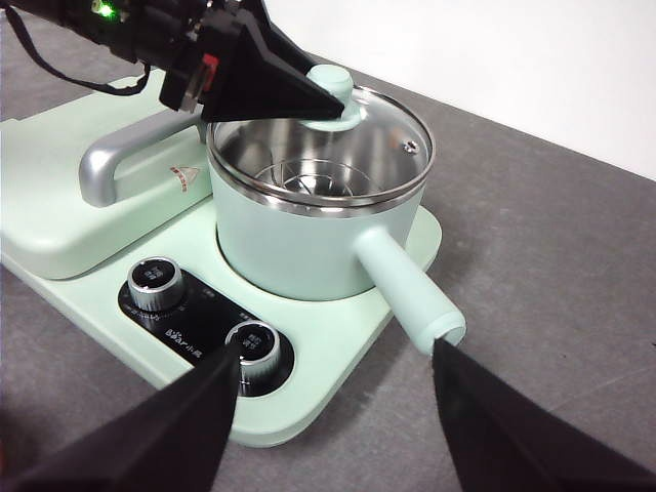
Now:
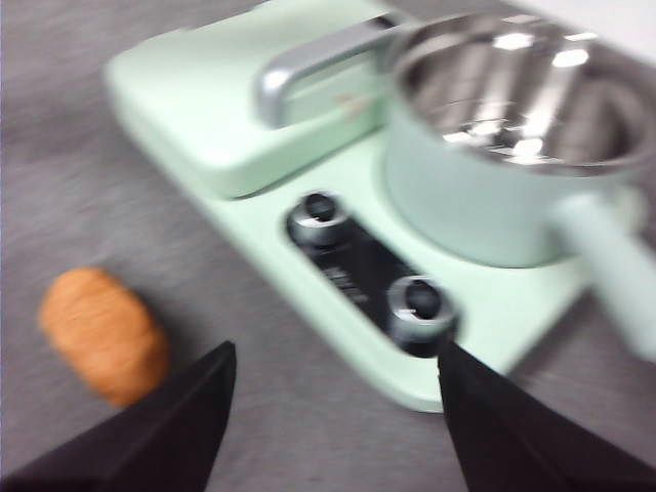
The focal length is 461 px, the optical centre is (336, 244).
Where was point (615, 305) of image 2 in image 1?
[399, 317]
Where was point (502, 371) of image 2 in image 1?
[332, 393]
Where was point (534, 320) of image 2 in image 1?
[357, 342]
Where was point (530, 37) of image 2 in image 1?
hidden
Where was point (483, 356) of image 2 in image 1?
[313, 383]
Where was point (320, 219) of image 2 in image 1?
[154, 286]
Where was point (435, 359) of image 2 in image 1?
[271, 394]
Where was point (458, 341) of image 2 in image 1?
[291, 374]
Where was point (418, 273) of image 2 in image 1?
[251, 319]
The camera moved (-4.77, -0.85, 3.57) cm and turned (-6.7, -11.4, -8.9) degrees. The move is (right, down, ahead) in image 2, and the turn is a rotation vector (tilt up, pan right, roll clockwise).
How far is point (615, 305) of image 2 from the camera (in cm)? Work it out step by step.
In image 1: (399, 317)
Lens distortion: small
Without the rotation = (399, 317) rotated by (6.7, 11.4, 8.9) degrees = (486, 281)
Disparity in x = 486 - 615 = -129 px
Pixels from centre = 486 - 336 = 150 px
Depth = (focal length * move right - pixels from centre * move ahead) / disparity = (461 * (-4.77) - 150 * 3.57) / (-129) = (-2198.97 - 535.5) / (-129) = -2734.47 / (-129) = 21.2 cm
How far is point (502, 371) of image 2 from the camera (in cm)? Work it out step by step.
In image 1: (332, 393)
Lens distortion: small
Without the rotation = (332, 393) rotated by (6.7, 11.4, 8.9) degrees = (405, 342)
Disparity in x = 405 - 502 = -97 px
Pixels from centre = 405 - 336 = 69 px
Depth = (focal length * move right - pixels from centre * move ahead) / disparity = (461 * (-4.77) - 69 * 3.57) / (-97) = (-2198.97 - 246.33) / (-97) = -2445.3 / (-97) = 25.2 cm
